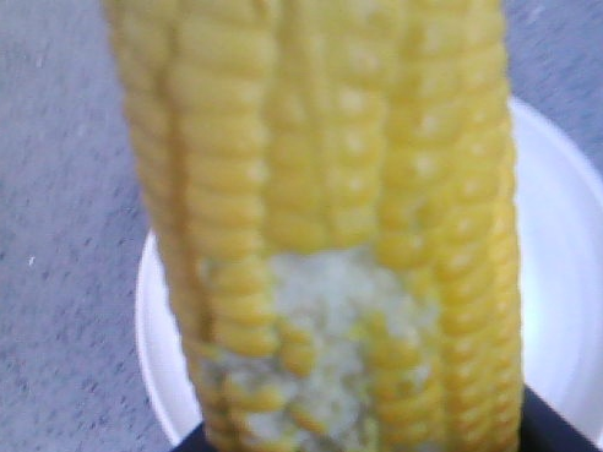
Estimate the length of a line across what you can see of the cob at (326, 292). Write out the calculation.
Real size ~ 4.6 cm
Endpoints: (170, 300), (518, 283)
Apparent size = sqrt((518 - 170)**2 + (300 - 283)**2) = 348 px
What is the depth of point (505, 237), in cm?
7.8
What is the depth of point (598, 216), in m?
0.235
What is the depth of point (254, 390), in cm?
7.7
